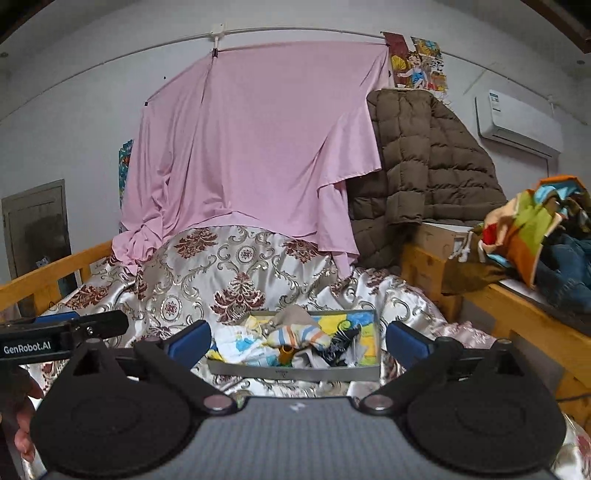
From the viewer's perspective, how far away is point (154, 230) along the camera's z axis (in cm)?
108.8

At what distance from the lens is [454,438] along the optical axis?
0.038m

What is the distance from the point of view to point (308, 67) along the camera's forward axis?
3.665 ft

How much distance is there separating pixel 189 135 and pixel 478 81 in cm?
172.7

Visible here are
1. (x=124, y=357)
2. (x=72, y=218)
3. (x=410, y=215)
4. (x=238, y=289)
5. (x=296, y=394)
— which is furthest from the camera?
(x=72, y=218)

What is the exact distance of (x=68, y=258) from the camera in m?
0.661

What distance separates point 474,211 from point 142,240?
4.006ft

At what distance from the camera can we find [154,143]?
3.768 feet

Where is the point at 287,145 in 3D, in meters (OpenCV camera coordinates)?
(-0.050, -0.507, 1.175)

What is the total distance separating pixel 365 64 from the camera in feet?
3.616

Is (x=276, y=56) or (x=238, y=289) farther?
(x=276, y=56)

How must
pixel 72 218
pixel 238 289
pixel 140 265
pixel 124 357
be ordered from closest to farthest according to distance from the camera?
pixel 124 357 → pixel 238 289 → pixel 140 265 → pixel 72 218

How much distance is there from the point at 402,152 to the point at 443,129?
10.72 inches

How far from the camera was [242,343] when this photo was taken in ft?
1.902

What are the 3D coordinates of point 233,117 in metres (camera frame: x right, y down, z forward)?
(-0.305, -0.658, 1.144)

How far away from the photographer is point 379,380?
1.472 feet

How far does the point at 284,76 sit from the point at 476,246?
45.59 inches

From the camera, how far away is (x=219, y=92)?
44.14 inches

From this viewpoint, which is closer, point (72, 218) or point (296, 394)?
point (296, 394)

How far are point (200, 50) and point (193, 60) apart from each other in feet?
0.226

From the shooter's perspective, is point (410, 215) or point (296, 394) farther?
point (410, 215)

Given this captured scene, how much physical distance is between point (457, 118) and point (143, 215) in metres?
1.492

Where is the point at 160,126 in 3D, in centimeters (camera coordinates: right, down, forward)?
(-69.3, -65.7, 114.1)
